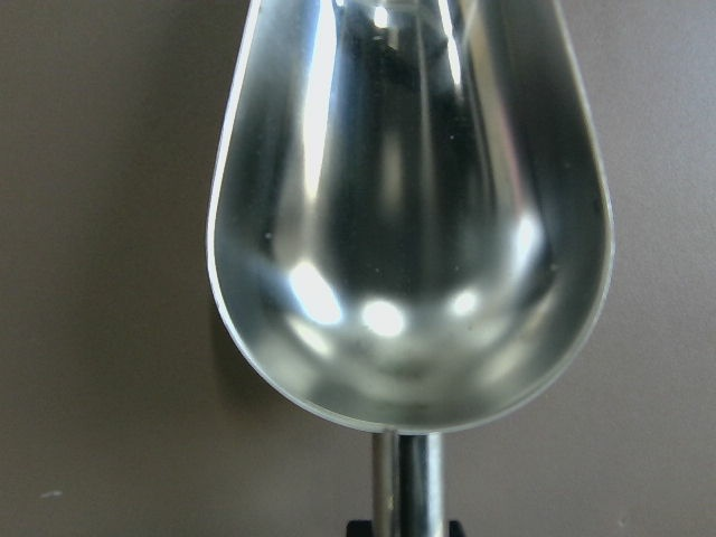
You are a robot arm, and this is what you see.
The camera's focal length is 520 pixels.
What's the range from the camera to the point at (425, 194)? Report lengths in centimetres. 14.4 cm
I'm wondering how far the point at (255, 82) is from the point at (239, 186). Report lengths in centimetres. 2.8 cm
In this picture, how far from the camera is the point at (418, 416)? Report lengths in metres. 0.120 m
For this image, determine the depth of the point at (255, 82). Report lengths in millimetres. 134 mm
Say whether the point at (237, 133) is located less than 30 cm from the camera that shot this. Yes
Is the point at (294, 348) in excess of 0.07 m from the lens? Yes
